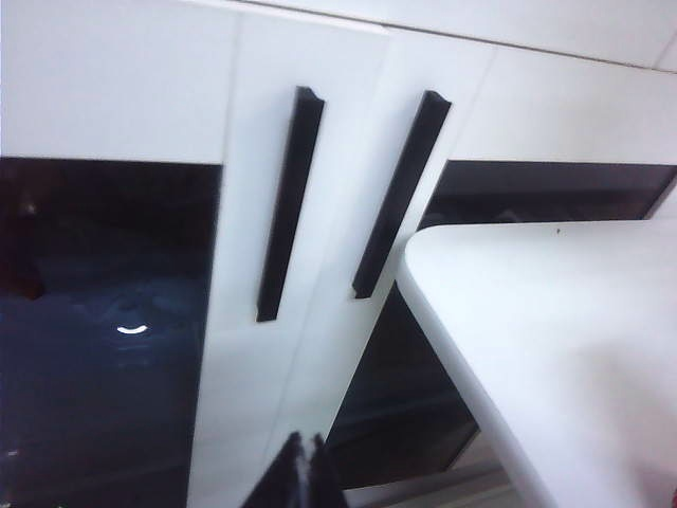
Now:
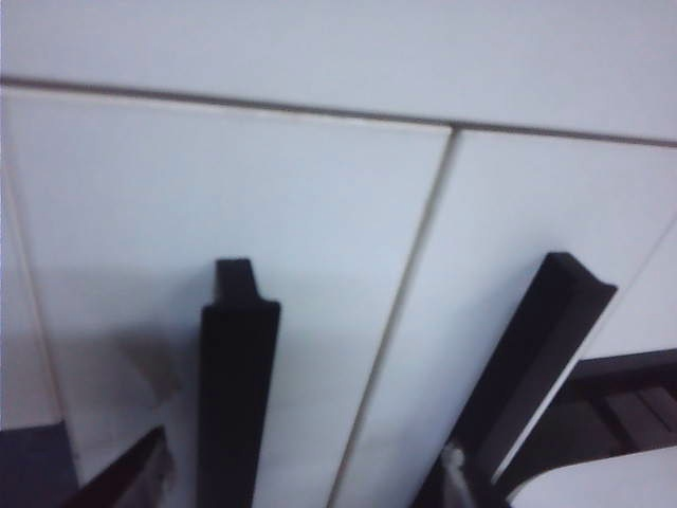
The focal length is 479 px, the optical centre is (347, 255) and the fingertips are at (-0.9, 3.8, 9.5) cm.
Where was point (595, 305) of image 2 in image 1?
[442, 112]
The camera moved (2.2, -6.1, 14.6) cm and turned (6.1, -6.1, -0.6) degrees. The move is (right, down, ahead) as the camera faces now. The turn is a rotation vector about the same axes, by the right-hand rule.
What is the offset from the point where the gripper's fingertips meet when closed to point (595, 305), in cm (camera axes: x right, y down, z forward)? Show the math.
In image 1: (442, 112)
Lens distortion: small
Corrected for the turn = (442, 112) rotated by (-6.1, 6.1, 0.6) degrees = (494, 164)
Parallax in y = 164 − 305 = -141 px
Pixels from centre = 164 − 255 = -91 px
Depth = (focal length × move down − pixels from centre × move ahead) ÷ parallax = (479 × (-6.1) − (-91) × 14.6) ÷ (-141) = (-2921.9 − (-1328.6)) ÷ (-141) = -1593.3 ÷ (-141) = 11.3 cm
Right of the camera = (x − centre x) × depth ÷ focal length = (595 − 347) × 11.3 ÷ 479 = 5.9 cm
Down from the camera = (y − centre y) × depth ÷ focal length = (305 − 255) × 11.3 ÷ 479 = 1.2 cm
From the fingertips = (right, down, depth) − fingertips = (5.9, 1.2, 11.3) − (-0.9, 3.8, 9.5) = (6.8, -2.6, 1.8) cm
Between the fingers? no
